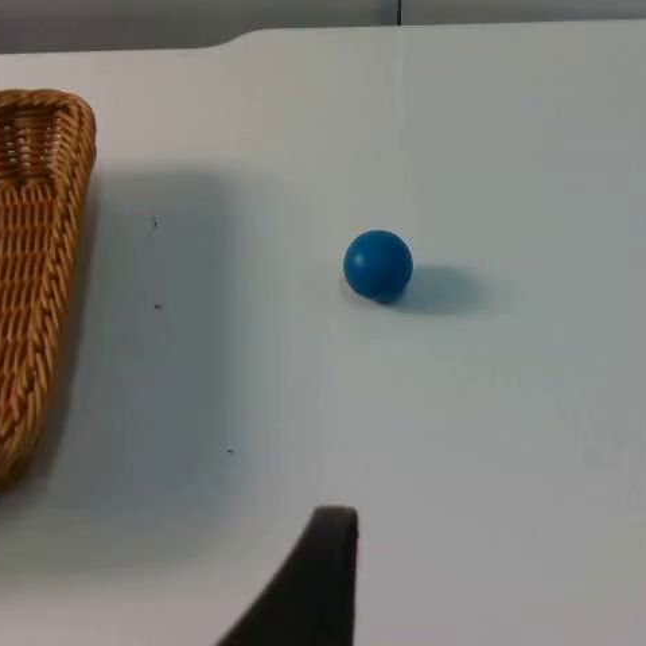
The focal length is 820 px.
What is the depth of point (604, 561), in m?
0.392
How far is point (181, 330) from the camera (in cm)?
47.8
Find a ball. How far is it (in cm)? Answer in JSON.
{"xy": [377, 264], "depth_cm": 46.7}
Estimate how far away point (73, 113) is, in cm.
50.6
